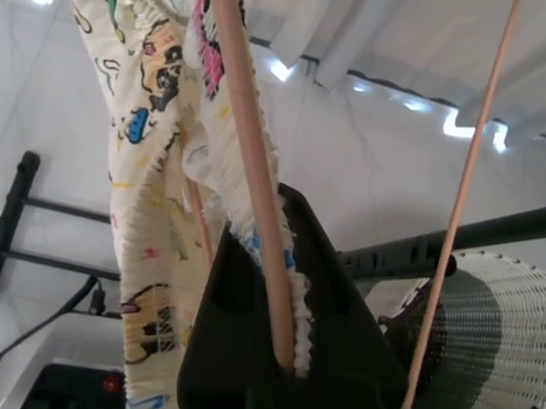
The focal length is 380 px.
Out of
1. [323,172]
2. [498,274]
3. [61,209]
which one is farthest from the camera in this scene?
[323,172]

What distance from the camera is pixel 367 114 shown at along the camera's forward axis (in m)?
1.27

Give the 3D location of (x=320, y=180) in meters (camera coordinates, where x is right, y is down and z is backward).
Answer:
(0.140, -0.072, -1.182)

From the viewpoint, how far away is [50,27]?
3.512ft

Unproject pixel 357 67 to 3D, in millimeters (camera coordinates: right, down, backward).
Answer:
(264, -430, -1232)

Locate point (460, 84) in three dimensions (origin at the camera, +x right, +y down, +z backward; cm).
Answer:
(56.8, -36.8, -122.2)

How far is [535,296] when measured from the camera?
81.1 centimetres

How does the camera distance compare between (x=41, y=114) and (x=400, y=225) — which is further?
(x=400, y=225)

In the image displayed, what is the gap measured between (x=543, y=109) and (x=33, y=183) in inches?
58.57

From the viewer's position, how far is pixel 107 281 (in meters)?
0.96

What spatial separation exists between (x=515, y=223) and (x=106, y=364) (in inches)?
28.36

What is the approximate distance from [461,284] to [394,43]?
67.7cm

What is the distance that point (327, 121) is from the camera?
4.035 ft

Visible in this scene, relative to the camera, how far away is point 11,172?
961 mm

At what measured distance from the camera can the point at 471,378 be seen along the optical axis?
86.6 cm

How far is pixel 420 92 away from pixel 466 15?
0.33 meters

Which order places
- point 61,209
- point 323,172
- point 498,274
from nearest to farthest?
point 498,274 < point 61,209 < point 323,172

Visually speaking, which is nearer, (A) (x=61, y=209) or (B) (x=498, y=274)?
(B) (x=498, y=274)

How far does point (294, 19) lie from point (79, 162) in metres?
0.72

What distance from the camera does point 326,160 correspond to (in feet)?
3.94

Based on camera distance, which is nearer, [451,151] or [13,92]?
[13,92]

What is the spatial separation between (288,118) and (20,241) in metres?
0.83

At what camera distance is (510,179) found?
1343 millimetres
